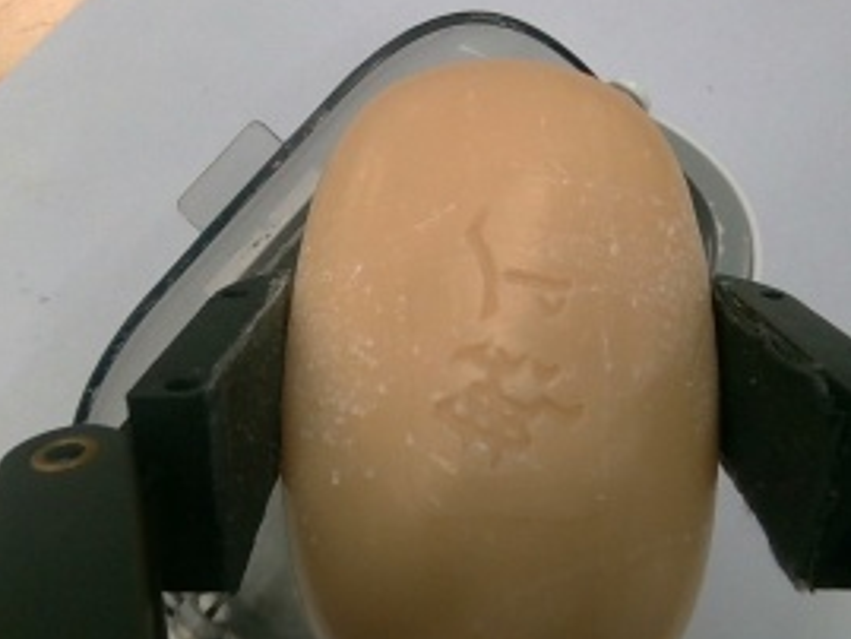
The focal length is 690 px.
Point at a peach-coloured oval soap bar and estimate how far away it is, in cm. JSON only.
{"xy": [501, 368], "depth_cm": 7.5}
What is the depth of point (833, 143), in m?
0.183
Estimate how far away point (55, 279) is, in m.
0.176
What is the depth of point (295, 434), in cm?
8.4
